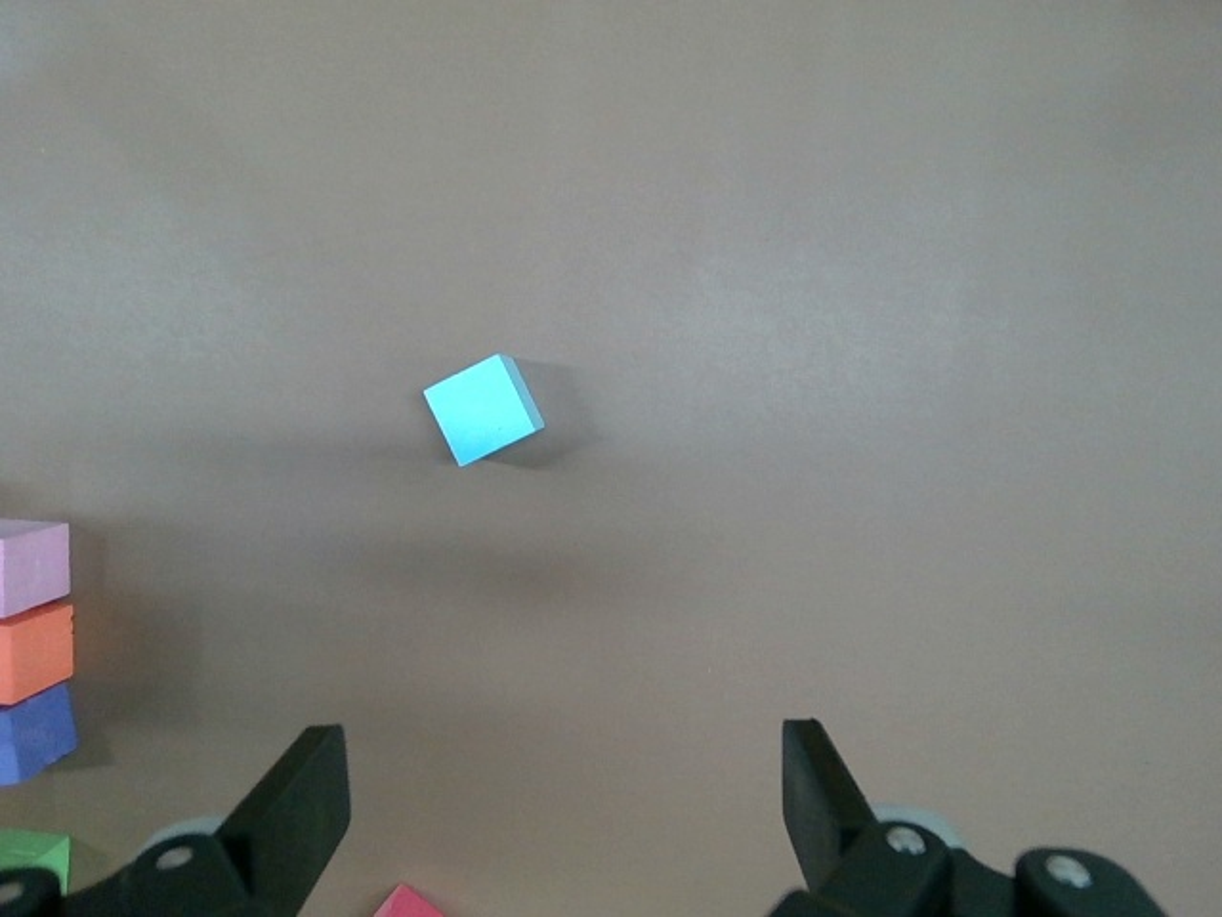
(1) When passing the purple block at pixel [35, 577] over to the blue block at pixel [482, 405], does the object travel rightward in the photo? Return JSON.
Solution: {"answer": "yes"}
(2) Which would a vertical shutter slit moving right-to-left across the frame expose first, the blue block at pixel [482, 405] or the purple block at pixel [35, 577]? Return JSON.
Solution: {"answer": "the blue block"}
